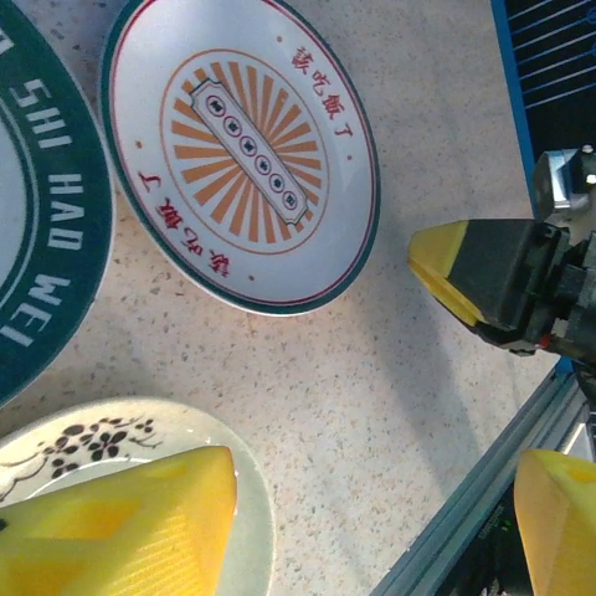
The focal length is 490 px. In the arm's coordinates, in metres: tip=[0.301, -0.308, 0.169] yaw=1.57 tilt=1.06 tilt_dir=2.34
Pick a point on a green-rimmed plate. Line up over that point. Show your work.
Green-rimmed plate: pixel (40, 201)
Spot straight below the gripper: (80, 430)
Gap right in the image ≈ -0.023 m
Gap up in the image ≈ 0.086 m
Image right, in the arm's axes = (cos(yaw), sin(yaw)) = (cos(1.57), sin(1.57)) = (0.001, 1.000)
Image up, in the arm's axes = (-sin(yaw), cos(yaw)) = (-1.000, 0.001)
Move = gap right · image right + gap up · image up = -0.023 · (0.001, 1.000) + 0.086 · (-1.000, 0.001) = (-0.086, -0.023) m
Target = tip + move = (0.301, -0.308) + (-0.086, -0.023) = (0.215, -0.331) m
Length of the move = √((-0.086)² + (-0.023)²) = 0.089 m
Lined up already (within 0.02 m)? 0.089 ≥ 0.02, so no
